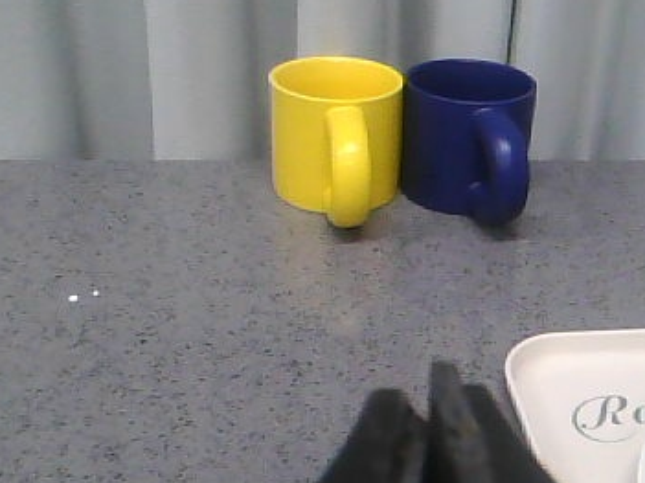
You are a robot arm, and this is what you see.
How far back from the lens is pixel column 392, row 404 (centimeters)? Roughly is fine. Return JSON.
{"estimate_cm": 11}
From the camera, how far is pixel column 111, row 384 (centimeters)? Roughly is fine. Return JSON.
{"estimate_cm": 44}
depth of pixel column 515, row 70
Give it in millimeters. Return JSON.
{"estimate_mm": 606}
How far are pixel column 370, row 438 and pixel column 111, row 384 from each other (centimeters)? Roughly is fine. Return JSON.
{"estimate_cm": 36}
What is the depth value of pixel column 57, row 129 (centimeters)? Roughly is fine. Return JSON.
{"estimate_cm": 67}
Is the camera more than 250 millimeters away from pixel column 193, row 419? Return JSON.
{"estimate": true}
